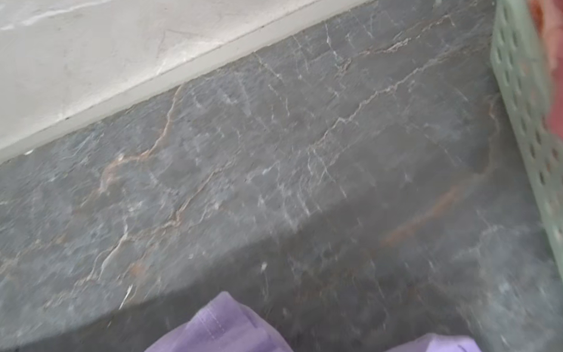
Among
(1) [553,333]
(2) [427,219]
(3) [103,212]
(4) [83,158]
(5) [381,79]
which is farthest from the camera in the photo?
(4) [83,158]

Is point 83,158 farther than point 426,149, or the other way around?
point 83,158

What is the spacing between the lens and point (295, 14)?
1.157 feet

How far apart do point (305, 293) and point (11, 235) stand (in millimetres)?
280

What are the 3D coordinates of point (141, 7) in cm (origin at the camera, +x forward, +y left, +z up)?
(33.1, 10.5, 11.5)

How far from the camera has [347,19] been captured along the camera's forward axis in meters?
0.314

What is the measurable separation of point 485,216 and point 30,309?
1.152 ft

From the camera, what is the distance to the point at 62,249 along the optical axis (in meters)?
0.336

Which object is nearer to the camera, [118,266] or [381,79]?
[381,79]

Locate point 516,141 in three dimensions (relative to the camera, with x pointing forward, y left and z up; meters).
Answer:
(0.240, -0.140, 0.017)

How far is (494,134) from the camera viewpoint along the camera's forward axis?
0.807 ft

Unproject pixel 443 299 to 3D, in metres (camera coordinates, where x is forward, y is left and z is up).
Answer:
(0.222, -0.094, -0.068)

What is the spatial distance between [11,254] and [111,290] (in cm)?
11.9

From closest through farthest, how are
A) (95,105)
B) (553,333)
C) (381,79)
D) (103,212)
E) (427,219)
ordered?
(553,333) < (427,219) < (381,79) < (103,212) < (95,105)

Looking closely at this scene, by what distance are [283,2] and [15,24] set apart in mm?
201

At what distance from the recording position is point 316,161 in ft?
0.925

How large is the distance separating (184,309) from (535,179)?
233 mm

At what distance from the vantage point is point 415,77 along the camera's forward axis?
278 mm

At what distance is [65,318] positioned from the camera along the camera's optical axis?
1.023ft

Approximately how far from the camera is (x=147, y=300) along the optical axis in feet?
0.955

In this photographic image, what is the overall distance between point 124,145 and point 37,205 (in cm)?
9.7

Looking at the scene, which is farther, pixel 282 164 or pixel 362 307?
pixel 282 164

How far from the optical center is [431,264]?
231mm
